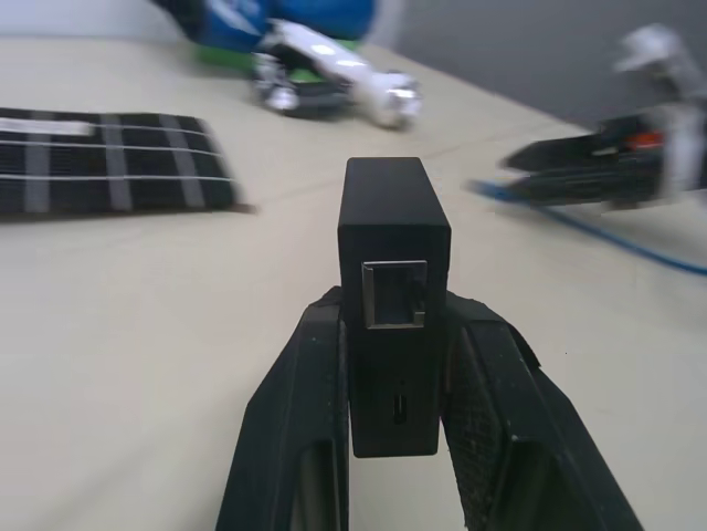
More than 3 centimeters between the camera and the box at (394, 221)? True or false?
True
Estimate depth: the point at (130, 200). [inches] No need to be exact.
About 9 inches
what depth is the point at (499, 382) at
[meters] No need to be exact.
About 0.06 meters
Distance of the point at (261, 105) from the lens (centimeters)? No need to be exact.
About 41 centimeters
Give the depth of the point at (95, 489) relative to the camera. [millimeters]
About 130 millimeters
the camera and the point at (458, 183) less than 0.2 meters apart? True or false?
False
